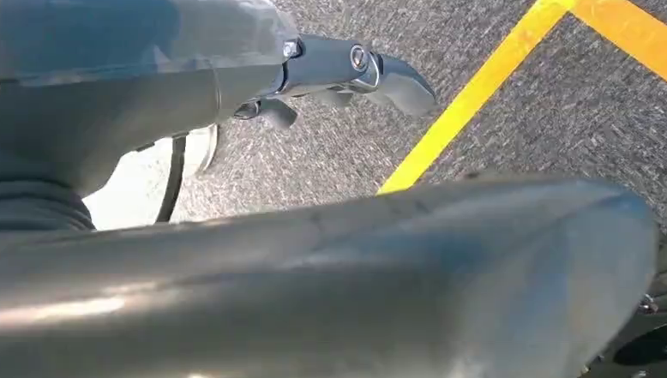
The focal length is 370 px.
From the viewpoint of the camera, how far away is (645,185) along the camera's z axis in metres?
0.45

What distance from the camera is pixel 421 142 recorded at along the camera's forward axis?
636mm

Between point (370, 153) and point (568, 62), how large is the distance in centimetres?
34.5

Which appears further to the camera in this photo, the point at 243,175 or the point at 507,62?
the point at 243,175

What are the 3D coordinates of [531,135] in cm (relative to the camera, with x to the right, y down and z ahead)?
(28.7, -7.8, 52.4)

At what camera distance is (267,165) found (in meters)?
0.89

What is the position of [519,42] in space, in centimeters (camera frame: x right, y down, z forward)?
(27.2, -21.4, 52.6)

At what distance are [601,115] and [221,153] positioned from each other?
0.84m

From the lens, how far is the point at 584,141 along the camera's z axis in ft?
1.59

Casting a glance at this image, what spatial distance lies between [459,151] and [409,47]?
8.03 inches

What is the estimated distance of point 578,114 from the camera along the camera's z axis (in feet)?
1.59

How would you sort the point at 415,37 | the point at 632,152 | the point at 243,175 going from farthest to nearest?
1. the point at 243,175
2. the point at 415,37
3. the point at 632,152

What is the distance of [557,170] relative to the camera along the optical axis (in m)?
0.51

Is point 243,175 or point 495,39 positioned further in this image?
point 243,175

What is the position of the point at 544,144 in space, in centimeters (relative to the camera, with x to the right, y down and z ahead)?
(30.2, -6.4, 51.4)

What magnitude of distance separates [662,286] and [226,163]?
903 millimetres

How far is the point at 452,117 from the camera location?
0.60m

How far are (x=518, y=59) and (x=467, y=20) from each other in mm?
106

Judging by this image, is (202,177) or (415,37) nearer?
(415,37)

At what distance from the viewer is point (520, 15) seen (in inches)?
20.63

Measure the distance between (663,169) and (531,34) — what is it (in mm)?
245

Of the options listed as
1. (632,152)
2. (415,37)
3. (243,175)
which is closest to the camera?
(632,152)

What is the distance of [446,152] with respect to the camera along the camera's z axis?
60.8cm
